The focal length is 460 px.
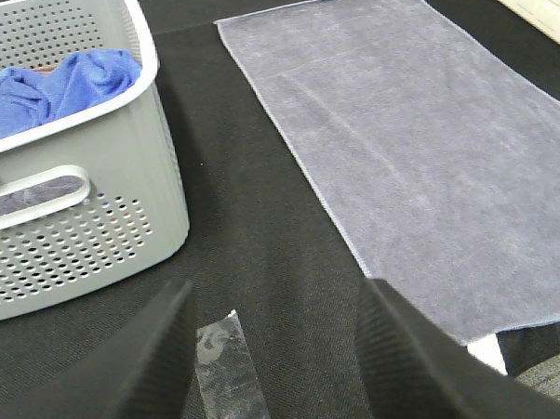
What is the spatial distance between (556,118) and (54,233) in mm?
537

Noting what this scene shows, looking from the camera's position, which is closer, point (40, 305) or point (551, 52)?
point (40, 305)

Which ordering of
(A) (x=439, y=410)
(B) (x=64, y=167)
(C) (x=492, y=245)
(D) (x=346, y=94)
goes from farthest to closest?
1. (D) (x=346, y=94)
2. (C) (x=492, y=245)
3. (B) (x=64, y=167)
4. (A) (x=439, y=410)

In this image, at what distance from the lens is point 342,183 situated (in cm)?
48.8

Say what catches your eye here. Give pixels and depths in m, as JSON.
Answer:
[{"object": "bright blue cloth", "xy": [54, 86], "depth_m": 0.469}]

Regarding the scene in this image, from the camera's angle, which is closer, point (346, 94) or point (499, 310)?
point (499, 310)

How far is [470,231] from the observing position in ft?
1.44

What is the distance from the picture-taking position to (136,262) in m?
0.41

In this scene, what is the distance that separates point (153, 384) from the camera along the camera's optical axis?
0.274ft

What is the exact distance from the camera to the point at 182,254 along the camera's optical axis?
44.1cm

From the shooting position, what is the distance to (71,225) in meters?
0.34

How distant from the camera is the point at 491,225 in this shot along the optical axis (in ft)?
1.46

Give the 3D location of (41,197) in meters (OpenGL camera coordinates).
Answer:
(-0.162, 0.008, -0.312)

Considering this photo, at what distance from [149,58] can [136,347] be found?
0.941 ft

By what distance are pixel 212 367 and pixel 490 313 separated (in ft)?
0.76

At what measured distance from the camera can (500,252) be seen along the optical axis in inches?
16.67

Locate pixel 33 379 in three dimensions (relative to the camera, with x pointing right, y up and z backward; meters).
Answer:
(-0.196, -0.136, -0.373)

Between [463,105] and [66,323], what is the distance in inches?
19.27
